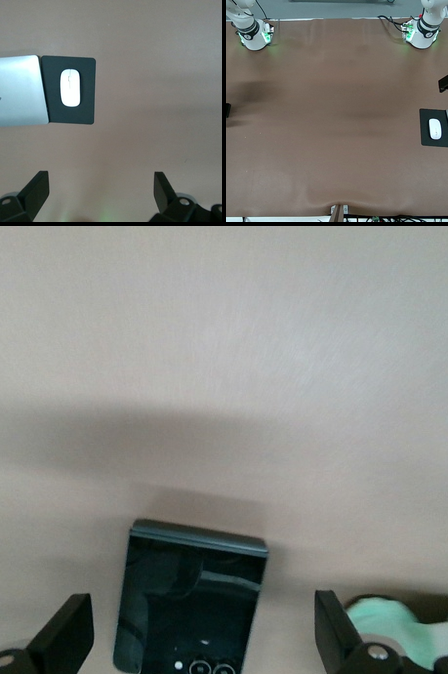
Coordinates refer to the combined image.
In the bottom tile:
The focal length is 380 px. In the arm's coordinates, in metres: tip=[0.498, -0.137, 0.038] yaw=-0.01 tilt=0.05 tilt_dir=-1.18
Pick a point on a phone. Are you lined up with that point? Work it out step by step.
Phone: at (190, 610)
Spot straight below the gripper: (205, 574)
Offset right in the picture ≈ -0.009 m
Offset up in the picture ≈ -0.020 m
Picture right, in the arm's axes = (cos(yaw), sin(yaw)) = (cos(-0.01), sin(-0.01)) = (1.000, -0.010)
Picture up, in the arm's axes = (-sin(yaw), cos(yaw)) = (0.010, 1.000)
Move = offset right × picture right + offset up × picture up = -0.009 × (1.000, -0.010) + (-0.020) × (0.010, 1.000) = (-0.009, -0.020) m
Goal = tip + move = (0.498, -0.137) + (-0.009, -0.020) = (0.489, -0.157) m
Length of the move = √((-0.009)² + (-0.020)²) = 0.022 m
Lined up (within 0.02 m)? 0.022 ≥ 0.02, so no
